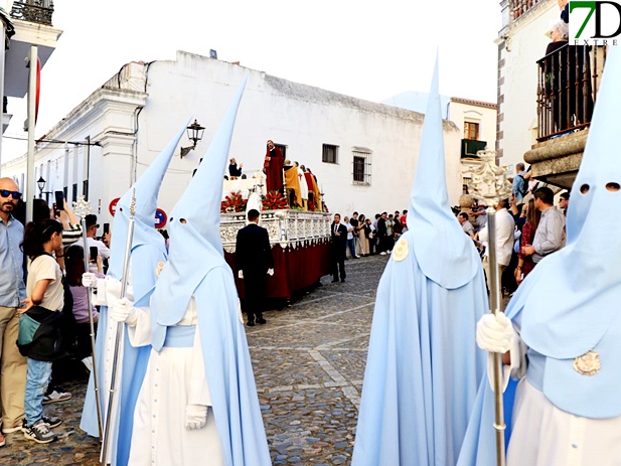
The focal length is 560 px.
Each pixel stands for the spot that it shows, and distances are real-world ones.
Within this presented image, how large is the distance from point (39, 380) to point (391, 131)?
77.9ft

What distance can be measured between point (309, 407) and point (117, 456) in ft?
6.51

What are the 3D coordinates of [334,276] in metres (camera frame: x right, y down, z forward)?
(0.69, 1.23, 15.82)

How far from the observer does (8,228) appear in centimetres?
494

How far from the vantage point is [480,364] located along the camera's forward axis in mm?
3820

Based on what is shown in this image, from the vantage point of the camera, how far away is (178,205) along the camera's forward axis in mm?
3419

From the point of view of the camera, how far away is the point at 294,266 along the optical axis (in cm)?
1197

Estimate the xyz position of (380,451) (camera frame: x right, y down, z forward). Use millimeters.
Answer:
(440, 1362, 3472)

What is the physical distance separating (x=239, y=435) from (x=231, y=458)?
133 millimetres

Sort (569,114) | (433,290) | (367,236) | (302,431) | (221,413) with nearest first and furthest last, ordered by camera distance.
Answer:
(221,413) → (433,290) → (302,431) → (569,114) → (367,236)

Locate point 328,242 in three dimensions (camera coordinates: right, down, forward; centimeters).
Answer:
(50, 25, 1550)

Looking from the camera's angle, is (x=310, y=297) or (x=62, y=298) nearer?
(x=62, y=298)

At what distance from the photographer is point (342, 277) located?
51.0 feet

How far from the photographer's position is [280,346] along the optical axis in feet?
25.5

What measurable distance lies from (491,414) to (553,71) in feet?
19.7

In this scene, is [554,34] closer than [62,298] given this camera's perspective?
No

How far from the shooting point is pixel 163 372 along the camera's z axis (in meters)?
3.30

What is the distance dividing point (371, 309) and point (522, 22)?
34.3ft

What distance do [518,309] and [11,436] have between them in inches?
177

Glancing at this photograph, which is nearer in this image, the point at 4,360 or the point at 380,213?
the point at 4,360

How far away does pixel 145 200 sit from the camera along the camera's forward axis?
4.71 meters

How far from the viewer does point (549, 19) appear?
14766mm

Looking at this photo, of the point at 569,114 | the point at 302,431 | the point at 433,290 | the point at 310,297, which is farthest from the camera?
the point at 310,297
